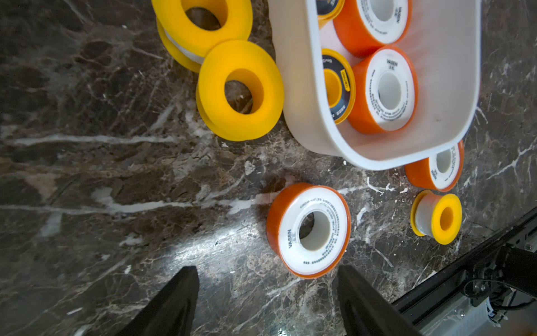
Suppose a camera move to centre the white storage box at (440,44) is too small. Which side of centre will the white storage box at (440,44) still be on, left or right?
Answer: right
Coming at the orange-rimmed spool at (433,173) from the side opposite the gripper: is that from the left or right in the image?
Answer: right
